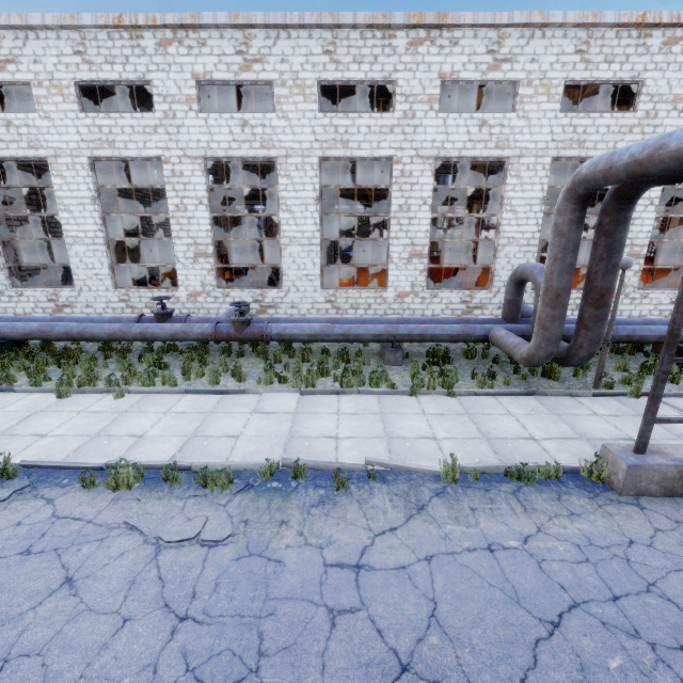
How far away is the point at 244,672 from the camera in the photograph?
3184 mm

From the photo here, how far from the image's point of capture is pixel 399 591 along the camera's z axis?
12.9 ft

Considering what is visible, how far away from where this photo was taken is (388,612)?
12.2ft

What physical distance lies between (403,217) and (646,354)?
32.4ft

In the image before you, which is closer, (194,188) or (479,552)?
(479,552)

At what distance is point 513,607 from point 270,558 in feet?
9.36

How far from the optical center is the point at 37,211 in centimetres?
1708

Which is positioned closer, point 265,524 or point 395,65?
point 265,524

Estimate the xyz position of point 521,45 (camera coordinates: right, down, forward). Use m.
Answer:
(6.40, -10.54, 12.16)

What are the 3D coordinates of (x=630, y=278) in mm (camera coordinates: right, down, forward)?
(12211, -2686, 14445)

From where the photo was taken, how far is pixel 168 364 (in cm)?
1102

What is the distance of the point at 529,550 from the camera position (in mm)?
4449

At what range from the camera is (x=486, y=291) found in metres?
14.7

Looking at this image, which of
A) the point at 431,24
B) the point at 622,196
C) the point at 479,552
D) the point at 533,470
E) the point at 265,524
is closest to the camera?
the point at 479,552

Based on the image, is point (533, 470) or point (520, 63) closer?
point (533, 470)

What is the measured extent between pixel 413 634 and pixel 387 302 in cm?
1234

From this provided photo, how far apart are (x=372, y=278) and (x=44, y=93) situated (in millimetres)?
14802

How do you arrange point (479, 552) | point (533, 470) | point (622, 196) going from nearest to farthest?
point (479, 552)
point (533, 470)
point (622, 196)

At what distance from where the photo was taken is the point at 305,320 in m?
11.7

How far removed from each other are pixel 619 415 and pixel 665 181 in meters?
4.93

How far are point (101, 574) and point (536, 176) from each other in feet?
55.1

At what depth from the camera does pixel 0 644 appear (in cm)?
341

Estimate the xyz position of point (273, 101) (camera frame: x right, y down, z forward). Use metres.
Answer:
(-2.54, -8.98, 12.80)
